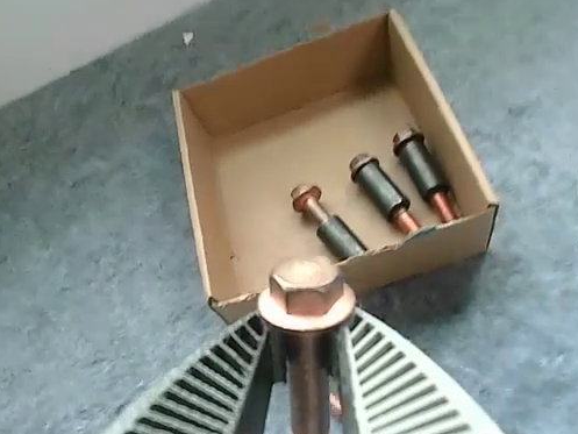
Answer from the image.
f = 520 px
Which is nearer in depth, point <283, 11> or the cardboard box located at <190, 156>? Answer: the cardboard box located at <190, 156>
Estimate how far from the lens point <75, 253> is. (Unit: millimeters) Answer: approx. 366 millimeters
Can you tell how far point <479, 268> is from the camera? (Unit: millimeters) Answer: approx. 289 millimeters
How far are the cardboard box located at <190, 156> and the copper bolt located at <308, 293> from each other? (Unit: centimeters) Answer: approx. 22 centimeters
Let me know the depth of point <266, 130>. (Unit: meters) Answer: approx. 0.37 meters
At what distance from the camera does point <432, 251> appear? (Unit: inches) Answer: approx. 11 inches
